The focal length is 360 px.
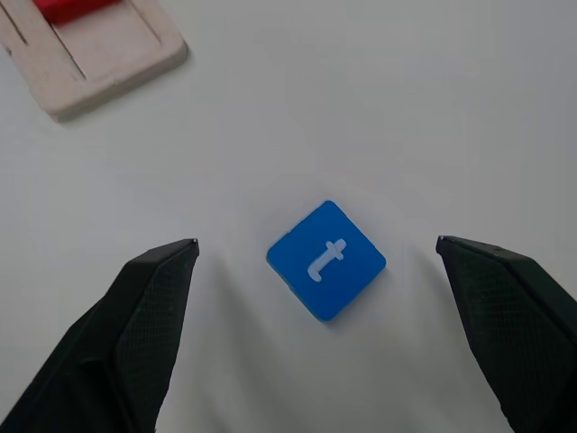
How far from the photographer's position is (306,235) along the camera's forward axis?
0.12m

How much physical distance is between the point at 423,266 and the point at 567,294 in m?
0.07

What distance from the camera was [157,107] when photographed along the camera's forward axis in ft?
0.47

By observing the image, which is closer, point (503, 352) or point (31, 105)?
point (503, 352)

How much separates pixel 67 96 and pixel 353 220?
119 mm

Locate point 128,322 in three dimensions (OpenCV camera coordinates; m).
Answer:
(-0.027, 0.019, 0.061)

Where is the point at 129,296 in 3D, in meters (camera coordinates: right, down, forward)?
(-0.029, 0.015, 0.066)

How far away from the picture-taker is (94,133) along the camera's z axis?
13.6 cm

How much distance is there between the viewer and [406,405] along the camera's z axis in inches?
4.59

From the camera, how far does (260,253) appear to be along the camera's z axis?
12.7 cm

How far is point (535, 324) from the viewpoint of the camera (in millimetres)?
64

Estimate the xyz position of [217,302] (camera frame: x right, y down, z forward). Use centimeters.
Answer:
(-2.3, 2.9, 12.1)

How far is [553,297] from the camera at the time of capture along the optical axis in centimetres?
6.5

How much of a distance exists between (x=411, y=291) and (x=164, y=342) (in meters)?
0.09

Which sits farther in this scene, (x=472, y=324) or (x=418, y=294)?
(x=418, y=294)

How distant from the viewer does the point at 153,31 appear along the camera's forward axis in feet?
0.48

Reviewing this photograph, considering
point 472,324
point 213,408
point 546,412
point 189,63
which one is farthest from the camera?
point 189,63

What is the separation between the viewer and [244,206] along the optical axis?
132mm

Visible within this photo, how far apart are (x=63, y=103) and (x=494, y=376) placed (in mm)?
161

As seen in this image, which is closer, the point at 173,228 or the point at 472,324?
the point at 472,324

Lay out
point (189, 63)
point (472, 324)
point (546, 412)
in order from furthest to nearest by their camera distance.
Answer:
1. point (189, 63)
2. point (472, 324)
3. point (546, 412)

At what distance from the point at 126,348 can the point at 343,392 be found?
8.2cm

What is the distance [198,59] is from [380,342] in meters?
0.13
